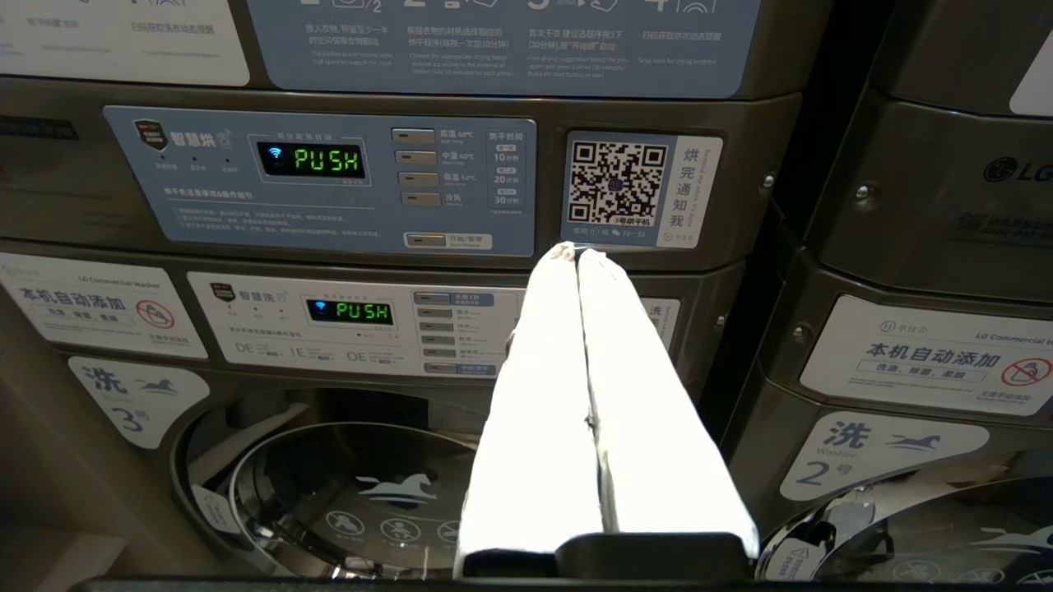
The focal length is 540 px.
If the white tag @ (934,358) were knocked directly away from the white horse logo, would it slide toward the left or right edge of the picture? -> Right
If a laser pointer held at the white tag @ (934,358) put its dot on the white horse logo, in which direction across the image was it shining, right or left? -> Left
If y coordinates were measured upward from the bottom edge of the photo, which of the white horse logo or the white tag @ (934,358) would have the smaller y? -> The white horse logo
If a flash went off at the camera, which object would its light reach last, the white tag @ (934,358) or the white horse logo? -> The white horse logo
